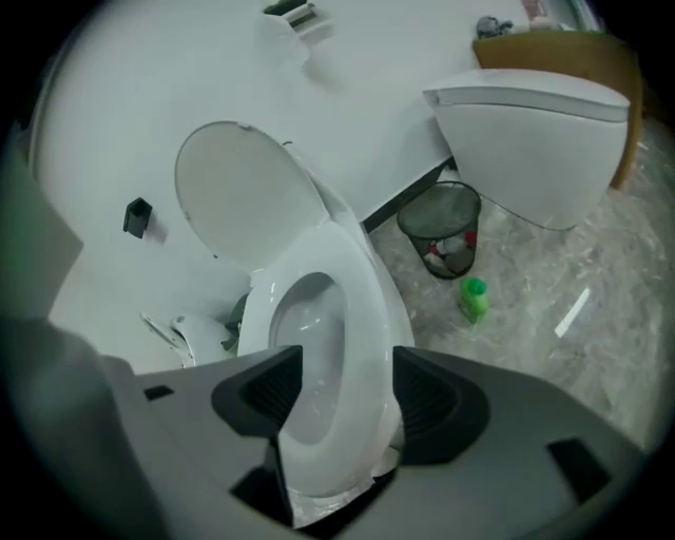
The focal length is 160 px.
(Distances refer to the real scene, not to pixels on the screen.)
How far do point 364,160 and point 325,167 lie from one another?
0.620 feet

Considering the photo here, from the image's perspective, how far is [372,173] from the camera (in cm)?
71.6

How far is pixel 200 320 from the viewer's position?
0.778 meters

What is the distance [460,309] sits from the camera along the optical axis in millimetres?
458

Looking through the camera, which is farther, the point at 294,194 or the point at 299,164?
the point at 294,194

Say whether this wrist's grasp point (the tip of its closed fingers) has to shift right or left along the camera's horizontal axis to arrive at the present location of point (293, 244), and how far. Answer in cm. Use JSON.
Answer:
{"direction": "left", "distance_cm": 10.6}

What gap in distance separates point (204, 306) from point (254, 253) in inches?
41.93

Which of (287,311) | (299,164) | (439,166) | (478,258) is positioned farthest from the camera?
(439,166)

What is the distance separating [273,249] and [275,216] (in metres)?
0.096

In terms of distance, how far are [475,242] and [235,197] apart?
0.689 metres

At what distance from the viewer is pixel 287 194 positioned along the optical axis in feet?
1.162

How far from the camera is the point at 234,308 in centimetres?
88.9

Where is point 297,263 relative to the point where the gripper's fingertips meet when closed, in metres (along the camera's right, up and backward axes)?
(-0.089, 0.065, -0.237)

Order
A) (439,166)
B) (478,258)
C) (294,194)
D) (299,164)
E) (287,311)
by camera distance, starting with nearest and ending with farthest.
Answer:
1. (299,164)
2. (294,194)
3. (287,311)
4. (478,258)
5. (439,166)

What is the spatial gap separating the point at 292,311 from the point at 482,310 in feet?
1.611

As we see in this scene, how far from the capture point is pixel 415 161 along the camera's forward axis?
27.79 inches

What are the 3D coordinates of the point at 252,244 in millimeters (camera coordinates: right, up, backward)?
(-253, 70, -417)

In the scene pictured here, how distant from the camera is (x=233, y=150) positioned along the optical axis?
284 mm

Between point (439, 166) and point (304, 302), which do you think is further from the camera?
point (439, 166)

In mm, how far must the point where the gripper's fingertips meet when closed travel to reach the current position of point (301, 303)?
339

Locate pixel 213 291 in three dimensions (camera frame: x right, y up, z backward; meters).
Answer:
(-0.904, -0.162, -0.943)

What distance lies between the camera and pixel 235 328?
837mm

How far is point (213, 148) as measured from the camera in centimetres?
27.1

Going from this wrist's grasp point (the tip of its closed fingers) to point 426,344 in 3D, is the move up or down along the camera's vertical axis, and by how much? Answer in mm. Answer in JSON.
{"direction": "down", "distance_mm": 204}

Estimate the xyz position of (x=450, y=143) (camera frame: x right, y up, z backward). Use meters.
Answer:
(0.502, 0.574, -0.531)

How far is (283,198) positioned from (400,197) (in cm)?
70.9
